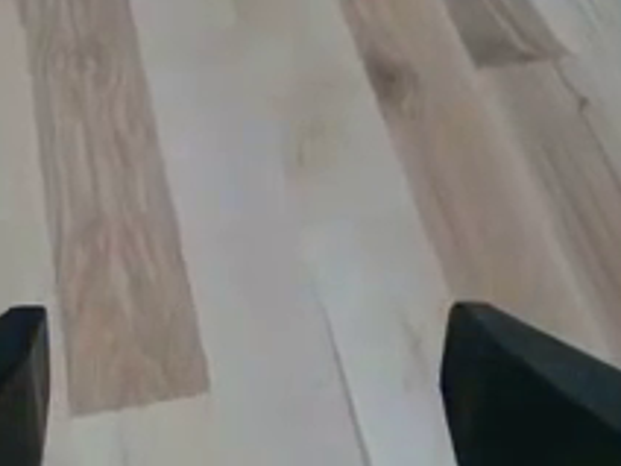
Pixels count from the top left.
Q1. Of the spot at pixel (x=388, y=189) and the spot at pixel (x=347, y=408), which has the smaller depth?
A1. spot at pixel (x=347, y=408)

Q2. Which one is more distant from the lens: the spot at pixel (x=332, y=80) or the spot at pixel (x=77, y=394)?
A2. spot at pixel (x=332, y=80)

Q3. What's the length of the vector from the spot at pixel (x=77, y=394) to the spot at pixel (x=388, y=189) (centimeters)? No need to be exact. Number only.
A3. 14

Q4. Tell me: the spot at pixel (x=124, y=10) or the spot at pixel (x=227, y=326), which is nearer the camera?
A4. spot at pixel (x=227, y=326)

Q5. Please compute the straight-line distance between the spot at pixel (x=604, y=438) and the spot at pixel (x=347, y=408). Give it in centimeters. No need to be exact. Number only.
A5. 24

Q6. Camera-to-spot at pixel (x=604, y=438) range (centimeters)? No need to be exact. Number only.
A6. 8

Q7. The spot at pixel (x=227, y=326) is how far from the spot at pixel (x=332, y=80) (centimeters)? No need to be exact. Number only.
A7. 12

